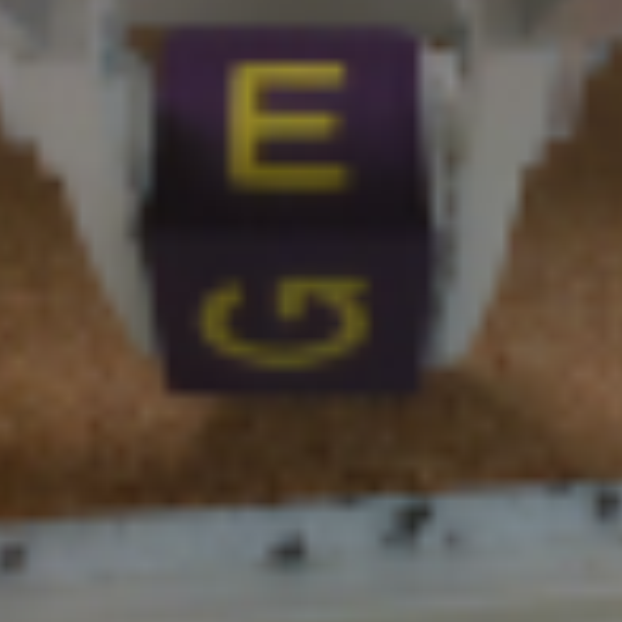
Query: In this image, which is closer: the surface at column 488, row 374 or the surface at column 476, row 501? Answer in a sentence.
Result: For the surface at column 488, row 374 versus the surface at column 476, row 501, closer to the camera is the surface at column 476, row 501.
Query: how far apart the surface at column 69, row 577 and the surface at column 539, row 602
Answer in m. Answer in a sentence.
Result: The vector from the surface at column 69, row 577 to the surface at column 539, row 602 has a length of 0.063 metres.
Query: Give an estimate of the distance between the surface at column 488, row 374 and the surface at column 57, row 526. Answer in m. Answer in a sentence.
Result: In the real scene, the surface at column 488, row 374 and the surface at column 57, row 526 are separated by 0.078 metres, point to point.
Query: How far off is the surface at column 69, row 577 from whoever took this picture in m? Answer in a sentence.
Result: The surface at column 69, row 577 appears at a camera distance of 0.175 metres.
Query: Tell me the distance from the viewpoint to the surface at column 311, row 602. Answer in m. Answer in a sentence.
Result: The depth of the surface at column 311, row 602 is 0.177 metres.
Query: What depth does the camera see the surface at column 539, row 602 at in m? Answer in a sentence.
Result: Relative to the camera, the surface at column 539, row 602 sits at a depth of 0.181 metres.
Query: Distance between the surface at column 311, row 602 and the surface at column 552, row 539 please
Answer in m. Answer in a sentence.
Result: The 3D distance between the surface at column 311, row 602 and the surface at column 552, row 539 comes to 0.039 metres.
